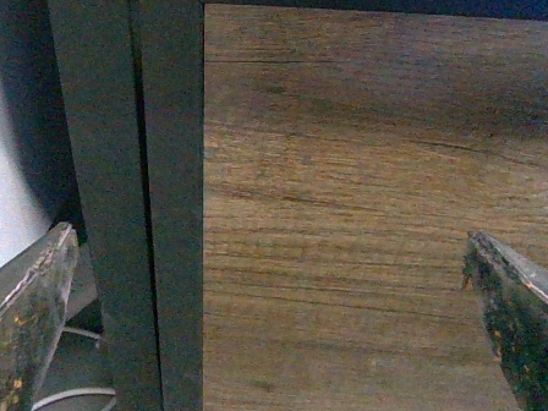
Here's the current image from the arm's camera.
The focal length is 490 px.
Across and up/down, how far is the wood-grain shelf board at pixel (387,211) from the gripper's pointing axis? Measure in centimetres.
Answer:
right: 8.3, down: 10.3
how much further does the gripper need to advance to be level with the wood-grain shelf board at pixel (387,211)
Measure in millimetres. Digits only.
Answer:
142
